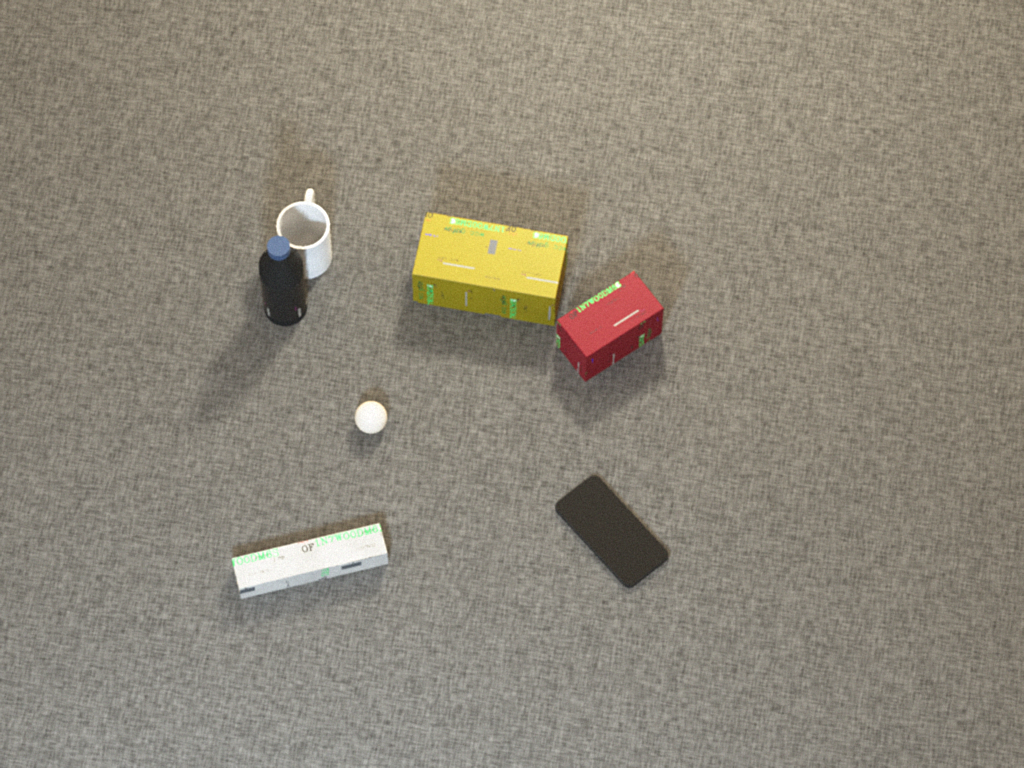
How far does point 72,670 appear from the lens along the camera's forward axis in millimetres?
4950

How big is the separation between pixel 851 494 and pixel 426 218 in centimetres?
67.9

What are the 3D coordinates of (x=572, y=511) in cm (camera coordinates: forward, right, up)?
(503.6, 8.0, -16.8)

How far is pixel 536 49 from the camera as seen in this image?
533.5 centimetres

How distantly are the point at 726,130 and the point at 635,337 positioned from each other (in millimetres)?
364

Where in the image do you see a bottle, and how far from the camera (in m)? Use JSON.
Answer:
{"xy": [282, 283], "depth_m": 5.038}

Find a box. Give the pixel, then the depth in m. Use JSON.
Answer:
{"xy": [490, 268], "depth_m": 5.097}

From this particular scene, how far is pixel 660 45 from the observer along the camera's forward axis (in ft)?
17.514

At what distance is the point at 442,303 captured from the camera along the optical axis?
5.158 m

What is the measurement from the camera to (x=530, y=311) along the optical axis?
512.9cm

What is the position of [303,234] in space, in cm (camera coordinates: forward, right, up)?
(520.9, -28.5, 20.4)

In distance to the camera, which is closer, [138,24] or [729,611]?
[729,611]

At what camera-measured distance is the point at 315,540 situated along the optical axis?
498.6cm

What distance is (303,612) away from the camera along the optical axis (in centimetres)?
498.4

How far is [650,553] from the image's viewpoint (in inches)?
197.31

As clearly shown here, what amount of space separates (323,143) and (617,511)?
683mm

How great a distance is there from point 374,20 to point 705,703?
1.107 metres
